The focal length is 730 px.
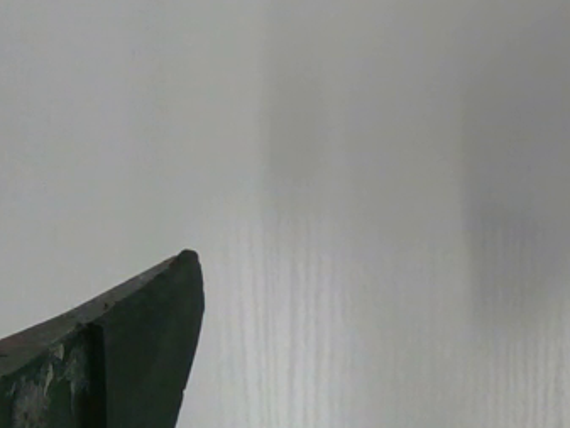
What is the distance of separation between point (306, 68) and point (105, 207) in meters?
0.11

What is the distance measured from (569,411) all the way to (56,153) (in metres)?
0.24

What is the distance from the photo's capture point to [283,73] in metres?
0.29

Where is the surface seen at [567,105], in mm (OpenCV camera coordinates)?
(95, -36, 233)

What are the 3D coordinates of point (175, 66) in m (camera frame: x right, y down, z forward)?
(-0.044, -0.061, 0.316)

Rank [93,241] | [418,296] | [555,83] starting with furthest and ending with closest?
[93,241] > [418,296] > [555,83]

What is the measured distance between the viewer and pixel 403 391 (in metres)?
0.27

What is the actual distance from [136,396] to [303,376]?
0.553ft

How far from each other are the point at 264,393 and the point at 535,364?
0.353 ft

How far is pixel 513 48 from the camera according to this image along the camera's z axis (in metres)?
0.24

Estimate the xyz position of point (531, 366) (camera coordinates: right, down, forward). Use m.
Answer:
(0.084, 0.052, 0.240)

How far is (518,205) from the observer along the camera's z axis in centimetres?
24.2

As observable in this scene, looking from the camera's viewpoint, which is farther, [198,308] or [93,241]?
[93,241]

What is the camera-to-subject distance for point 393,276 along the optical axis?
0.27 m

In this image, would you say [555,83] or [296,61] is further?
[296,61]

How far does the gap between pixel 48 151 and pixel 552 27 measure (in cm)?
22.8

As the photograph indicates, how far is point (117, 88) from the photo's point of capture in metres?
0.33

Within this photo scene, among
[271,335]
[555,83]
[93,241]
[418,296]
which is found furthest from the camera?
[93,241]

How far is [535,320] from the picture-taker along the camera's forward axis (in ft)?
0.79

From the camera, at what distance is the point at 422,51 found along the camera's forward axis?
0.852 ft

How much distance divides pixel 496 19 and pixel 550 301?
100mm

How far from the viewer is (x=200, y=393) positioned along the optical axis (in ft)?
1.02

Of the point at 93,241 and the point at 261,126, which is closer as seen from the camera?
the point at 261,126
